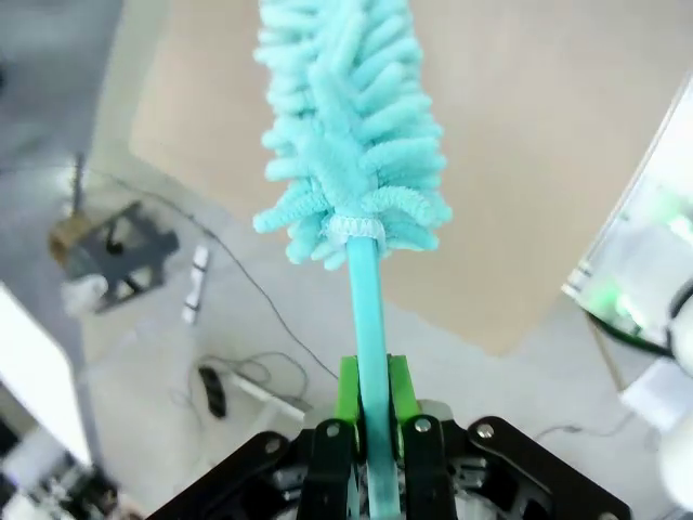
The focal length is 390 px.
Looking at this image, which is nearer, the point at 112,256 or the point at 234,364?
the point at 112,256

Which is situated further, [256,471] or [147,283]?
[147,283]

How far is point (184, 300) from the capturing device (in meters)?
1.799

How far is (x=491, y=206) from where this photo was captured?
15.93 inches

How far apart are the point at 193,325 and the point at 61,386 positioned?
3.152ft

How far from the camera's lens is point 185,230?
64.95 inches

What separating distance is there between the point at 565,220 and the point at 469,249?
4.56 inches

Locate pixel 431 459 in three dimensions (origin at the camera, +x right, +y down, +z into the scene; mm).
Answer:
(20, 48, 89)

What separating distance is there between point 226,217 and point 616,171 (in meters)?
1.470

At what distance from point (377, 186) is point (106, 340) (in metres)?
2.599

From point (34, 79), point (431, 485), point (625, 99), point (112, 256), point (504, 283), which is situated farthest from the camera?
point (34, 79)

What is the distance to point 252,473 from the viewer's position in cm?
9.0

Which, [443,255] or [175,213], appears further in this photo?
[175,213]

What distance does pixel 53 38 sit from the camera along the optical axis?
4.633ft

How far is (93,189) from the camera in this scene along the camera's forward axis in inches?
68.08

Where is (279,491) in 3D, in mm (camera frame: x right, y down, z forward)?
(-20, 64, 98)

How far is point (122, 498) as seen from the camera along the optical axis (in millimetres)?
3433

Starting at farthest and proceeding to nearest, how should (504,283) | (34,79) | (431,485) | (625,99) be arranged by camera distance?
(34,79)
(504,283)
(625,99)
(431,485)

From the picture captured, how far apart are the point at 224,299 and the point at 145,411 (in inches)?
51.71

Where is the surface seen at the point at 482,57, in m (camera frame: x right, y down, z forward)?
(0.135, -0.212, 0.345)

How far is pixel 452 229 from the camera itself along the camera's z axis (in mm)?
427

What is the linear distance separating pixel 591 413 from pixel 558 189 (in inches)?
58.84

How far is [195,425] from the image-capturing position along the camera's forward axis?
2171 mm
